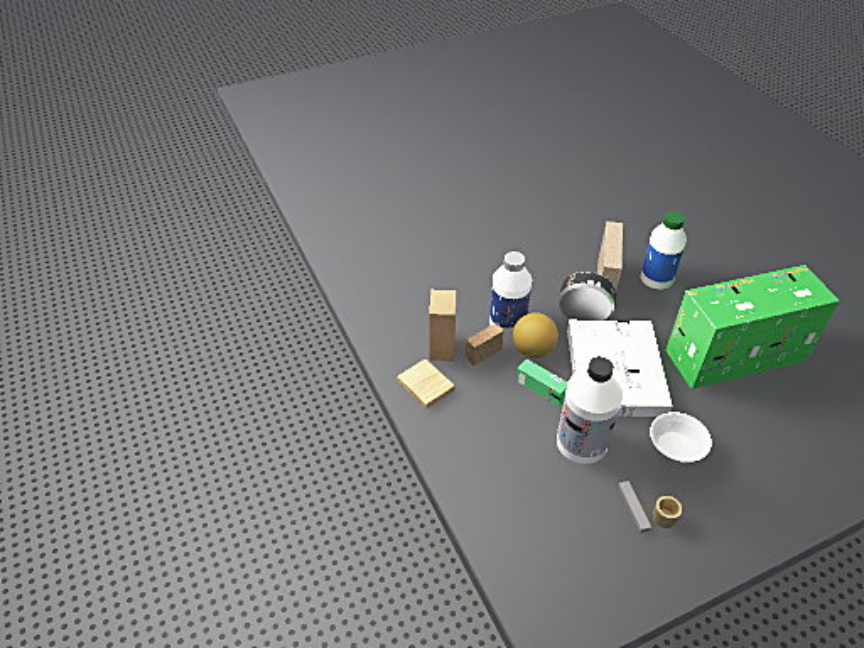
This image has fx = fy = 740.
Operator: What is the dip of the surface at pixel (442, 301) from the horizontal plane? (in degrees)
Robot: 0°.
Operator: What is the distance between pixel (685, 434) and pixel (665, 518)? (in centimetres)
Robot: 15.1 cm.
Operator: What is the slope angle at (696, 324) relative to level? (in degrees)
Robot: 90°.
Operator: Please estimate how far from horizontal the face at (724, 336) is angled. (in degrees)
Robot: 89°.
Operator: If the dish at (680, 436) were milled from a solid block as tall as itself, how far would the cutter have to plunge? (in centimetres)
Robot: 2.5 cm.
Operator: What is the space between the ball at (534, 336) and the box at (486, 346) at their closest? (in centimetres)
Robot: 1.4 cm.
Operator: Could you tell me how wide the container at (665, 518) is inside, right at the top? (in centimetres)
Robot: 2.4 cm.
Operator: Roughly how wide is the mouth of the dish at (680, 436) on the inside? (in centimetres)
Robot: 7.5 cm.
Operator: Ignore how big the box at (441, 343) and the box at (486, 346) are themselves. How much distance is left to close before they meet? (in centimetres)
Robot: 1.7 cm.
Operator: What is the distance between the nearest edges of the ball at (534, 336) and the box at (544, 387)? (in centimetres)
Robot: 1.2 cm.
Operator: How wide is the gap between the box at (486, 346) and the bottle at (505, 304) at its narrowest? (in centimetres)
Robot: 2.1 cm.
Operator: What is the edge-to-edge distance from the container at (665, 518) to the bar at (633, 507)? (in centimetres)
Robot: 1.0 cm.
